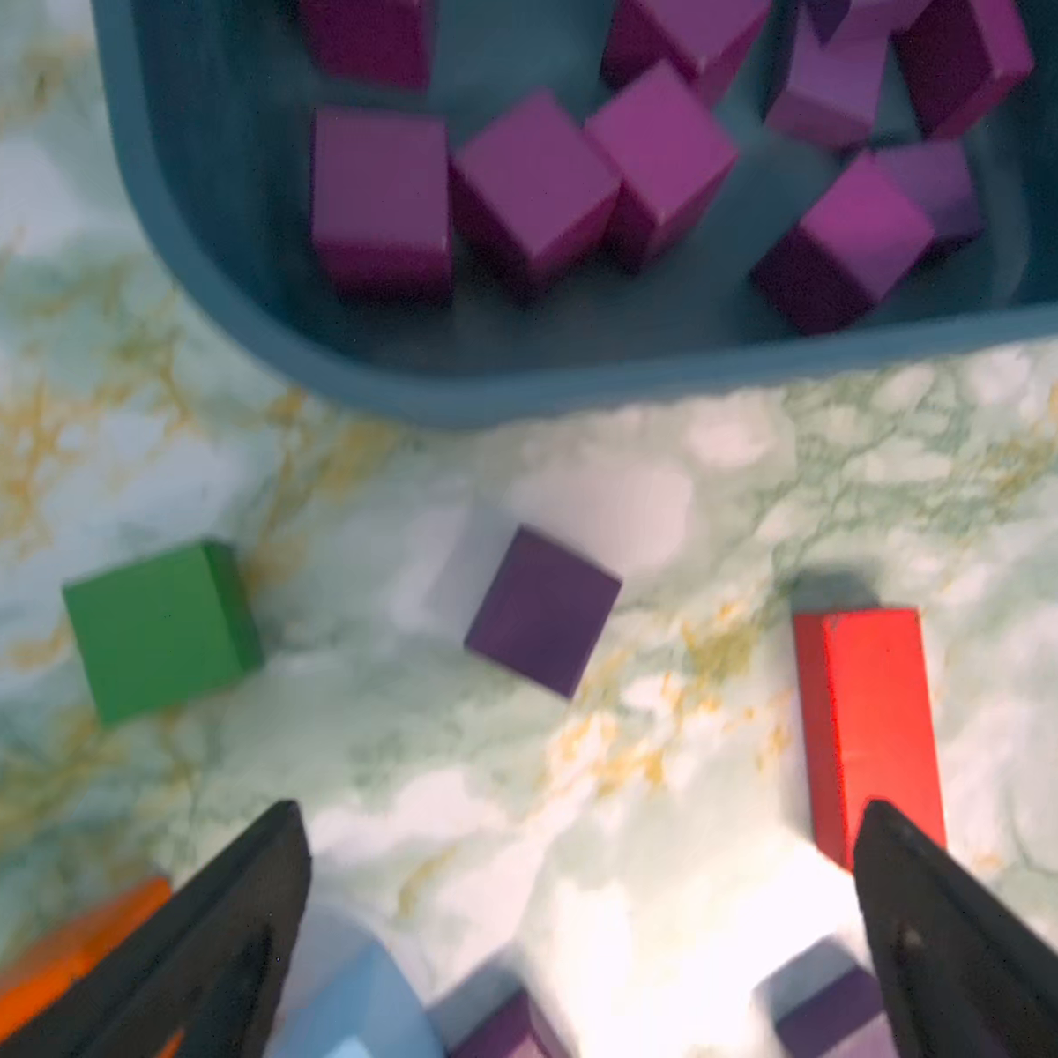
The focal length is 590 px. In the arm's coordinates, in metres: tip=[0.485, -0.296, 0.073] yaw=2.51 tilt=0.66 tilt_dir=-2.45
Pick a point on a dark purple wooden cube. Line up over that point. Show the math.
Dark purple wooden cube: at (542, 610)
Going straight down, the gripper lands at: (525, 745)
Gap right in the image: about 0.002 m
Gap up in the image: about 0.033 m
Image right, in the arm's axes = (cos(yaw), sin(yaw)) = (cos(2.51), sin(2.51)) = (-0.807, 0.590)
Image up, in the arm's axes = (-sin(yaw), cos(yaw)) = (-0.590, -0.807)
Move = gap right * image right + gap up * image up = 0.002 * (-0.807, 0.590) + 0.033 * (-0.590, -0.807) = (-0.021, -0.025) m
New position = tip + move = (0.485, -0.296) + (-0.021, -0.025) = (0.464, -0.321) m
Length of the move = sqrt((-0.021)^2 + (-0.025)^2) = 0.033 m
Lined up before the move (within 0.02 m)? 0.033 >= 0.02, so no
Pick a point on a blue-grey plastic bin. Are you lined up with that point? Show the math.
Blue-grey plastic bin: at (399, 399)
Going straight down, the gripper lands at: (525, 745)
Gap right in the image: about -0.028 m
Gap up in the image: about 0.064 m
Image right, in the arm's axes = (cos(yaw), sin(yaw)) = (cos(2.51), sin(2.51)) = (-0.807, 0.590)
Image up, in the arm's axes = (-sin(yaw), cos(yaw)) = (-0.590, -0.807)
Move = gap right * image right + gap up * image up = -0.028 * (-0.807, 0.590) + 0.064 * (-0.590, -0.807) = (-0.015, -0.068) m
New position = tip + move = (0.485, -0.296) + (-0.015, -0.068) = (0.470, -0.364) m
Length of the move = sqrt((-0.015)^2 + (-0.068)^2) = 0.070 m
Lined up (within 0.02 m)? 0.070 >= 0.02, so no
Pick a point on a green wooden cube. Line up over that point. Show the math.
Green wooden cube: at (160, 631)
Going straight down, the gripper lands at: (525, 745)
Gap right in the image: about -0.081 m
Gap up in the image: about 0.028 m
Image right, in the arm's axes = (cos(yaw), sin(yaw)) = (cos(2.51), sin(2.51)) = (-0.807, 0.590)
Image up, in the arm's axes = (-sin(yaw), cos(yaw)) = (-0.590, -0.807)
Move = gap right * image right + gap up * image up = -0.081 * (-0.807, 0.590) + 0.028 * (-0.590, -0.807) = (0.049, -0.070) m
New position = tip + move = (0.485, -0.296) + (0.049, -0.070) = (0.534, -0.366) m
Length of the move = sqrt(0.049^2 + (-0.070)^2) = 0.085 m
Lined up before the move (within 0.02 m)? 0.085 >= 0.02, so no
